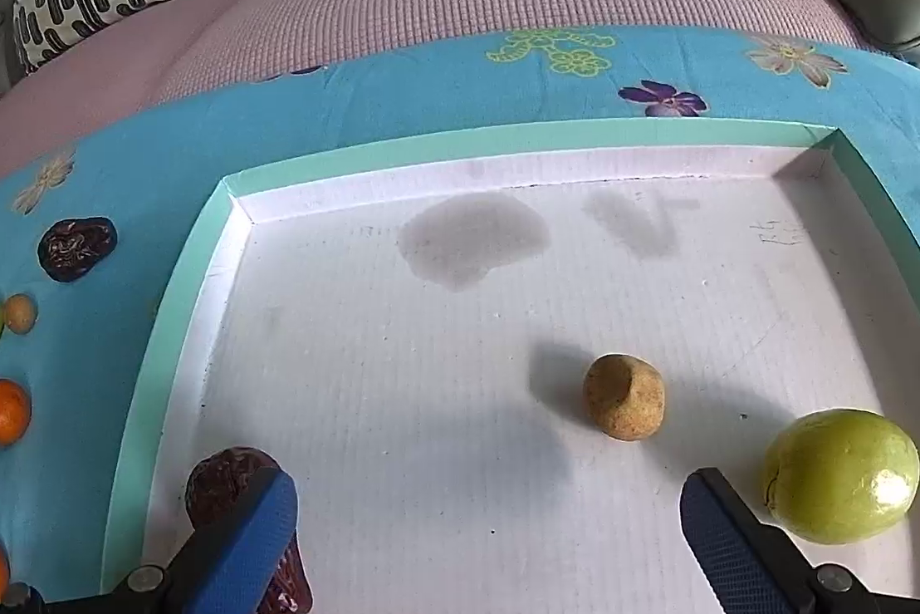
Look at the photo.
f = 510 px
If a wiper moved rightward across the whole photo, which would it pass later, the green fruit @ x=843, y=477 or the date?
the green fruit
To find the date in a copy of this photo rotated 180 degrees, should you look on the right or left?
right
Suppose you trimmed away the right half of the picture. Would most of the brown fruit @ x=625, y=398 remain?
no
Where, left or right, would the brown fruit @ x=625, y=398 be in a top-bottom flipped copy of the picture?
right
